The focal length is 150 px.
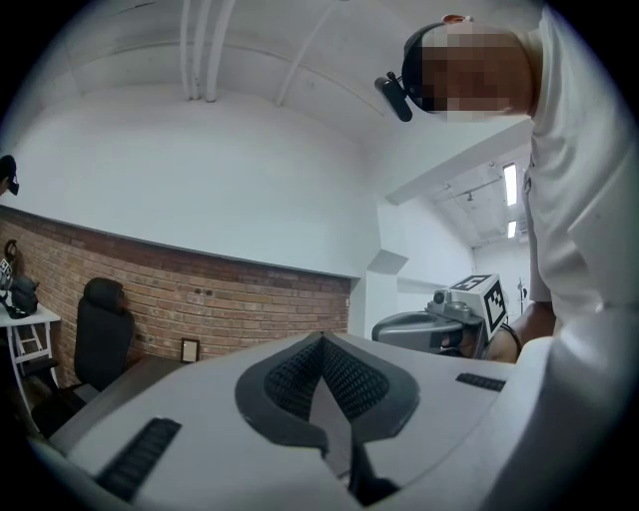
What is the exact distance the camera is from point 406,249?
1.200 metres

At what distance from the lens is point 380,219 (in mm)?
1128

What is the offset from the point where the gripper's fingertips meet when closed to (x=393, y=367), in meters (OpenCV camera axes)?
(0.027, -0.001, -0.054)

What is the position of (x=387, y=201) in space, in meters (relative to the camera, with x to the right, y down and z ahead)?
(0.637, -0.488, 1.248)

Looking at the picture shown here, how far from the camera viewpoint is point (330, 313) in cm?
114.4

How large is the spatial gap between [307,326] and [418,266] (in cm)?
142.0

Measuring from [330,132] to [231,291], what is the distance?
1920 mm

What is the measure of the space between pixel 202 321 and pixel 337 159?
70.33 inches

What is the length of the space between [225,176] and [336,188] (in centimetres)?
90.0

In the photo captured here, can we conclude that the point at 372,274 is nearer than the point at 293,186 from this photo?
No

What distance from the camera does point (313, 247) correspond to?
1034mm

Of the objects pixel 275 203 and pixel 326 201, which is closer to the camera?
pixel 275 203

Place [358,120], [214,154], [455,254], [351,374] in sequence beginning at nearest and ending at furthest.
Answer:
[351,374] → [214,154] → [358,120] → [455,254]

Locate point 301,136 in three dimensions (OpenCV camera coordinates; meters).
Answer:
(-0.160, -1.158, 1.238)

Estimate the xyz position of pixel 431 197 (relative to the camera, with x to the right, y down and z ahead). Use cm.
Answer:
(211.6, -107.2, 229.4)

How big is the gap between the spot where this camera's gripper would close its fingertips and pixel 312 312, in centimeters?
104.2

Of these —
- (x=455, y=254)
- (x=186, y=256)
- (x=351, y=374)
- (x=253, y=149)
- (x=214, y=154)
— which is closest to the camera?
(x=351, y=374)

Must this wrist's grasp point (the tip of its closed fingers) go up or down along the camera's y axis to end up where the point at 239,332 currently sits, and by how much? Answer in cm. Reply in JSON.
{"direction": "down", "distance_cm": 44.1}

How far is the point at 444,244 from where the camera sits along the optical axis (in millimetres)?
2188

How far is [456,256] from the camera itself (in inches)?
95.65

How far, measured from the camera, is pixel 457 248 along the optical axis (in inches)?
101.50

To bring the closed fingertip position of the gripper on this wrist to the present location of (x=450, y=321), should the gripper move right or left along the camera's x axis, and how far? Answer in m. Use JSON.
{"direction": "right", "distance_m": 0.163}

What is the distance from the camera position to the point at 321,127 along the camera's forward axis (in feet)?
4.676

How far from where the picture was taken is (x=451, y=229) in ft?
8.563

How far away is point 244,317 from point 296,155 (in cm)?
132.8

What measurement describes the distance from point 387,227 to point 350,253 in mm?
372
